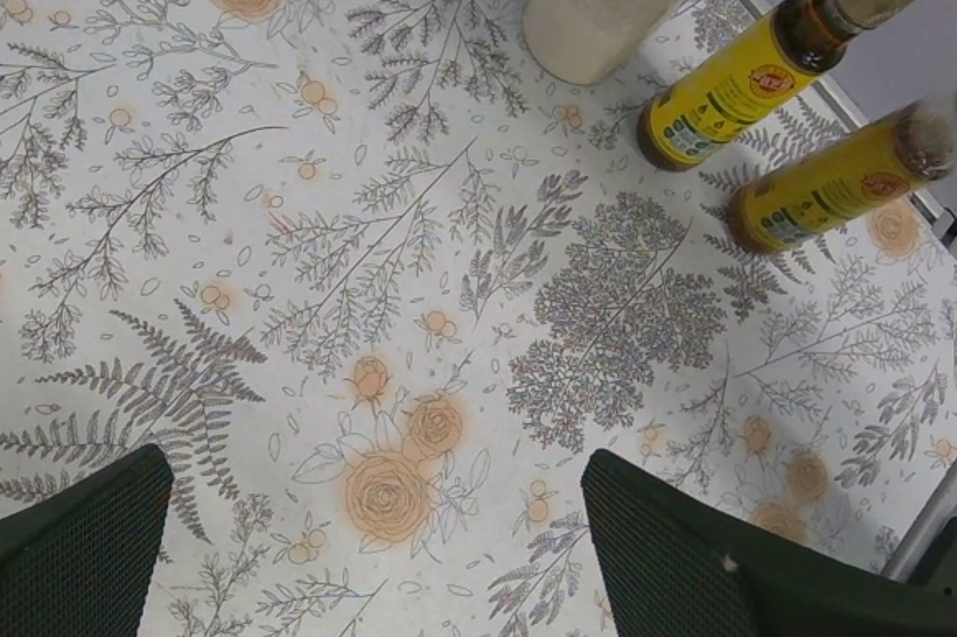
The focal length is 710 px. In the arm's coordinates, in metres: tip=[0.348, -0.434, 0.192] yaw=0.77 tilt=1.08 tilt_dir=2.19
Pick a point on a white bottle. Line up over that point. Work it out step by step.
White bottle: at (590, 10)
Spot straight below the gripper: (276, 485)
Gap right in the picture ≈ 0.139 m
Gap up in the picture ≈ 0.228 m
Picture right, in the arm's axes = (cos(yaw), sin(yaw)) = (cos(0.77), sin(0.77)) = (0.718, 0.696)
Picture up, in the arm's axes = (-sin(yaw), cos(yaw)) = (-0.696, 0.718)
Move = gap right × picture right + gap up × picture up = 0.139 × (0.718, 0.696) + 0.228 × (-0.696, 0.718) = (-0.059, 0.260) m
New position = tip + move = (0.348, -0.434) + (-0.059, 0.260) = (0.289, -0.174) m
Length of the move = √((-0.059)² + 0.260²) = 0.267 m
Lined up already (within 0.02 m)? 0.267 ≥ 0.02, so no
